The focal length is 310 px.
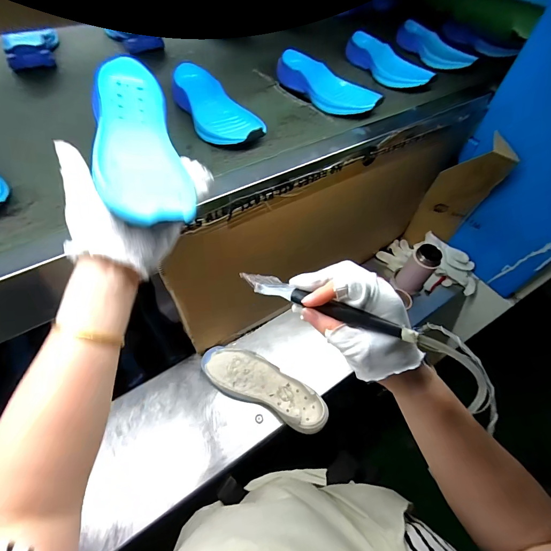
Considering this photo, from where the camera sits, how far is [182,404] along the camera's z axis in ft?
2.160

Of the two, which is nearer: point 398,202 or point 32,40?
point 32,40

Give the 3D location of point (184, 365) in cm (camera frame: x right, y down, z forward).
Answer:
(-21.2, 20.9, 72.4)

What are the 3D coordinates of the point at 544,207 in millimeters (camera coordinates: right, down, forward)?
(602, -151, 698)

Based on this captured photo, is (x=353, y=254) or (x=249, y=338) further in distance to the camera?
(x=353, y=254)

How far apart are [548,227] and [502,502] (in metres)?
0.676

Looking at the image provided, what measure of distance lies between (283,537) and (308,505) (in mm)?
57

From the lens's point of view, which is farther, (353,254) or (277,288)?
(353,254)

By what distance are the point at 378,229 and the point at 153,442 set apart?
74.4 centimetres

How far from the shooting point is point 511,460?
283 mm

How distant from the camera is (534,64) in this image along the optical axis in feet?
2.197

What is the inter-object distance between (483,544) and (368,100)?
0.609 m

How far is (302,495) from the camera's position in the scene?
1.044 ft

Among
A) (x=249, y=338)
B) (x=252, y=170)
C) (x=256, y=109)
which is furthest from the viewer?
(x=249, y=338)

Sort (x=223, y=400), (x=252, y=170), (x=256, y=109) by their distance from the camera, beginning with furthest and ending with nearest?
(x=223, y=400)
(x=256, y=109)
(x=252, y=170)

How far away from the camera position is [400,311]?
259mm

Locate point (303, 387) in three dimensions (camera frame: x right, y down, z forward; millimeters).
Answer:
(59, 239, 665)

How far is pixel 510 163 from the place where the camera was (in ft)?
2.074

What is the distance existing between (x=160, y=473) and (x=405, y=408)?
522 millimetres

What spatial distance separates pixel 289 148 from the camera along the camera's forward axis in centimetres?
50.1

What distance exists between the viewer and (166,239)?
0.341 meters

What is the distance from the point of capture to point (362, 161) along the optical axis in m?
0.536

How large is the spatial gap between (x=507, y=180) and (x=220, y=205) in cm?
75.1
